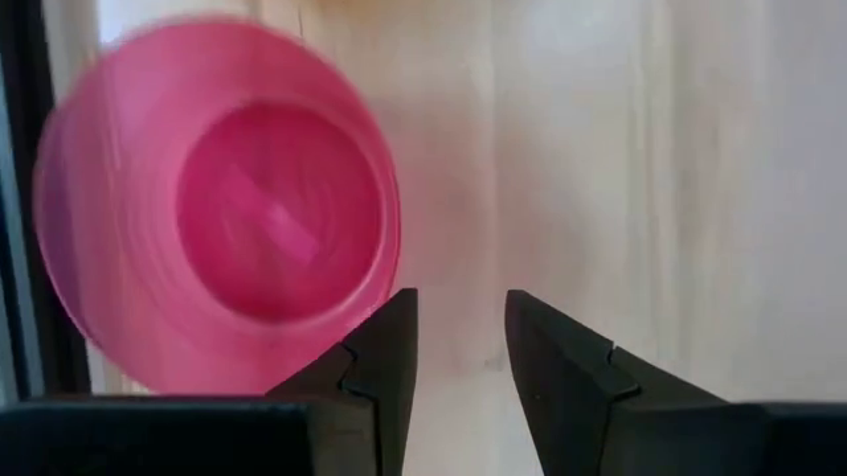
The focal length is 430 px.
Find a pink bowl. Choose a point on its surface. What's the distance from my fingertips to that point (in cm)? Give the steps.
Where the fingertips would meet: at (466, 317), depth ~ 11.0 cm
Pink bowl: at (217, 205), depth ~ 17.5 cm
Forward = object depth - fingertip depth = 17.5 - 11.0 = 6.5 cm
Right of the fingertips ~ -9.6 cm
Down from the fingertips ~ -3.4 cm
Total distance = sqrt(forward**2 + right**2 + down**2) = sqrt(6.5**2 + (-9.6)**2 + (-3.4)**2) = 12.1 cm
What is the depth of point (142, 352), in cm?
16.0
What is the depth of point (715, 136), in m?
0.147
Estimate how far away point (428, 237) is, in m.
0.167
